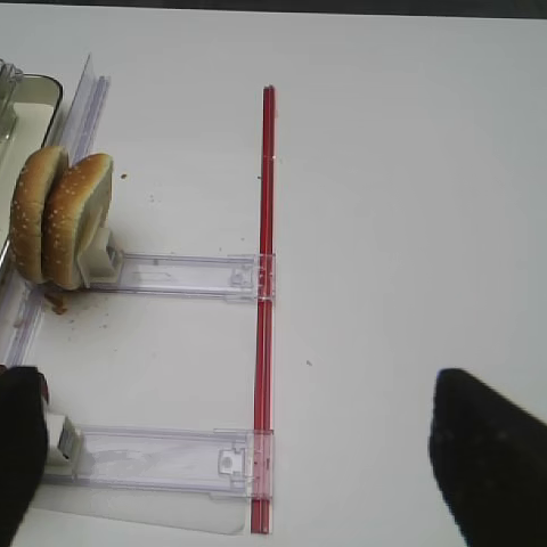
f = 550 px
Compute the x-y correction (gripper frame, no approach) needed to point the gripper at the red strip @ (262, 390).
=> right: 1.7 cm and down: 13.7 cm
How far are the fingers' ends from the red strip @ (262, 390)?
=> approximately 24.4 cm
